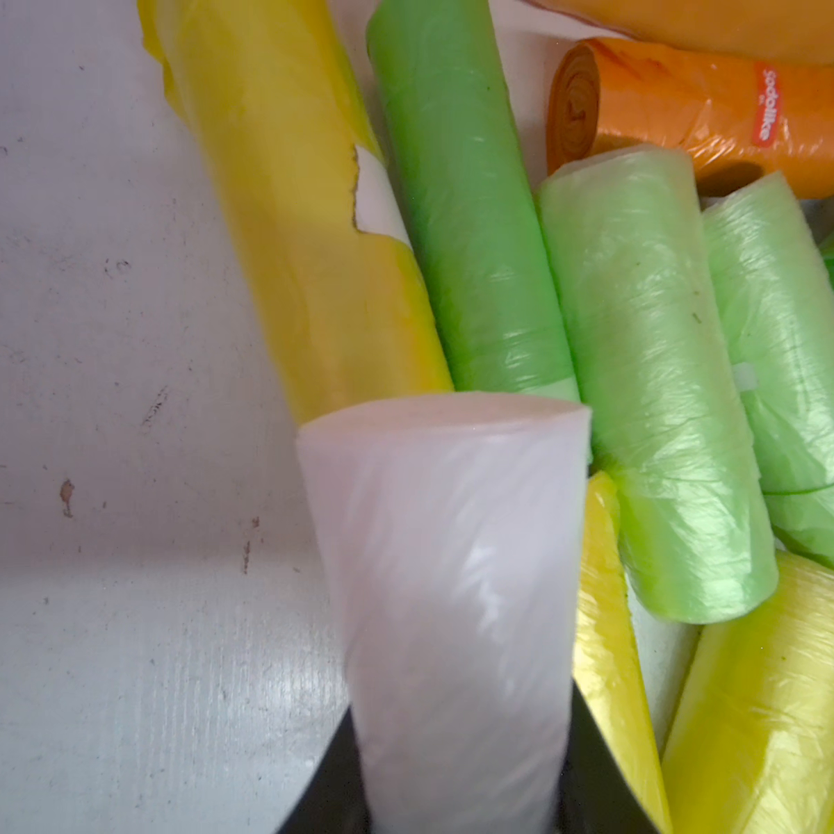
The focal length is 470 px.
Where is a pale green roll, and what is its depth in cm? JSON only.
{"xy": [673, 444], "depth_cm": 14.5}
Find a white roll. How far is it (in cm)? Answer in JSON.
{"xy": [469, 707], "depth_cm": 5.3}
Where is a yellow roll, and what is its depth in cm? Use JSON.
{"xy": [761, 734], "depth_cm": 15.9}
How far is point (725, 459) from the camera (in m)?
0.145
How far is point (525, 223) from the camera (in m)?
0.144
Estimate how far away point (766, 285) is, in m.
0.156
